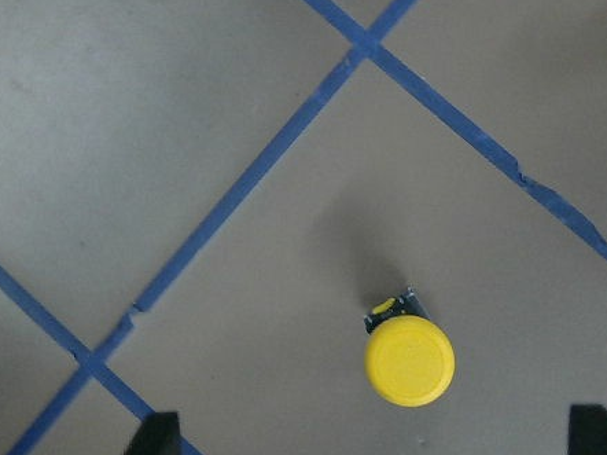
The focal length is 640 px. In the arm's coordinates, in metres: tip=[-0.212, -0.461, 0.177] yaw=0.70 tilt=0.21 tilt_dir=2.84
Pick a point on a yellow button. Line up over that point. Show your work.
Yellow button: pixel (409, 353)
Spot straight below the gripper: (382, 351)
Error right in the image ≈ 0.011 m
Error up in the image ≈ 0.000 m
Image right, in the arm's axes = (cos(yaw), sin(yaw)) = (cos(0.70), sin(0.70)) = (0.765, 0.644)
Image up, in the arm's axes = (-sin(yaw), cos(yaw)) = (-0.644, 0.765)
Move = error right * image right + error up * image up = 0.011 * (0.765, 0.644) + 0.000 * (-0.644, 0.765) = (0.008, 0.007) m
New position = tip + move = (-0.212, -0.461) + (0.008, 0.007) = (-0.204, -0.454) m
Length of the move = sqrt(0.008^2 + 0.007^2) = 0.011 m
Already lined up (within 0.02 m)? 0.011 < 0.02, so yes
